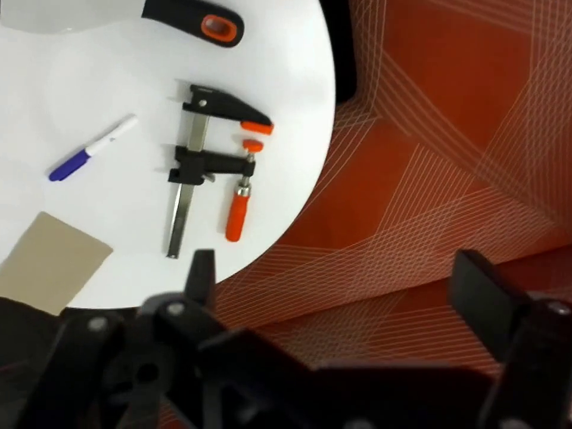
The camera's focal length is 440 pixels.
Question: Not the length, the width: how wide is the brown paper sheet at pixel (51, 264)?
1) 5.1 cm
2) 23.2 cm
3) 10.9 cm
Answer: 3)

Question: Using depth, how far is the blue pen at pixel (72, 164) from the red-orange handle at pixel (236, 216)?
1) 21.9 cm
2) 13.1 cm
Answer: 1)

